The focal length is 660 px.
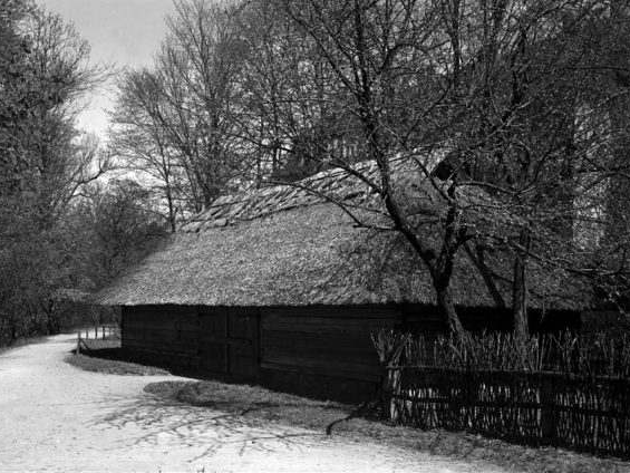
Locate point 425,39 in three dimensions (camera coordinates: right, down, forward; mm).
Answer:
(1990, -3548, 11976)

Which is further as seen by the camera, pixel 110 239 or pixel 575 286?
pixel 110 239

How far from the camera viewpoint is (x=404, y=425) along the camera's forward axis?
35.7 feet

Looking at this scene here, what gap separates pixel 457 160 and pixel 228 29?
2141 cm

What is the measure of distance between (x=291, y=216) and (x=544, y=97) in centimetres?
829

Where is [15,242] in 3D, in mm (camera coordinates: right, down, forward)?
(-14611, 298, 32202)

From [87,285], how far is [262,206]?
2240 centimetres

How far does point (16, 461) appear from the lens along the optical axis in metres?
8.84

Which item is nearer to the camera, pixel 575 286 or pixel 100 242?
pixel 575 286

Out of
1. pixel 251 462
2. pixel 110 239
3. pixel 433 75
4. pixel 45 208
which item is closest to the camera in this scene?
pixel 251 462

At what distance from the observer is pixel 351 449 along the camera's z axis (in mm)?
9387

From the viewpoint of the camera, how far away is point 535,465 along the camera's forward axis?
8404mm

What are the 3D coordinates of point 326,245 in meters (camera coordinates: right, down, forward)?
(0.26, 0.22, 15.49)

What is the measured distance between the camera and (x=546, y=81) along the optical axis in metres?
13.4

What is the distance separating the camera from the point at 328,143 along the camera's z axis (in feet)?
44.4

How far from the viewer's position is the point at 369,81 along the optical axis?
11.4 meters

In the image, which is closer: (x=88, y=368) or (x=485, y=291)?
(x=485, y=291)

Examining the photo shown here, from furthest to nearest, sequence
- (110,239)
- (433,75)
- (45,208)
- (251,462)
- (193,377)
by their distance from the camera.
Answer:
(110,239) → (45,208) → (193,377) → (433,75) → (251,462)

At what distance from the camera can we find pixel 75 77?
2900 centimetres

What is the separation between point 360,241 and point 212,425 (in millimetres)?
5306

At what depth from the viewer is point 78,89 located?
96.6 ft

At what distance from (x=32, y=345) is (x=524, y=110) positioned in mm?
25849

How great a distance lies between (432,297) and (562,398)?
3.89 metres
